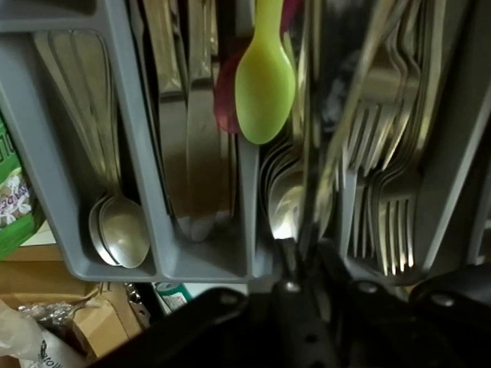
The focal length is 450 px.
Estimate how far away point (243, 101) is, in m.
0.25
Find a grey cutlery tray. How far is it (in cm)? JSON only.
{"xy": [230, 258], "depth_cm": 33.4}
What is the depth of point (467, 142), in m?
0.24
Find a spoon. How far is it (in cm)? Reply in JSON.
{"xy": [266, 74], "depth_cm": 23.3}
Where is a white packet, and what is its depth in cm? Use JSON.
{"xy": [7, 334], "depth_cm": 35.5}
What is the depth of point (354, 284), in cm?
13.0
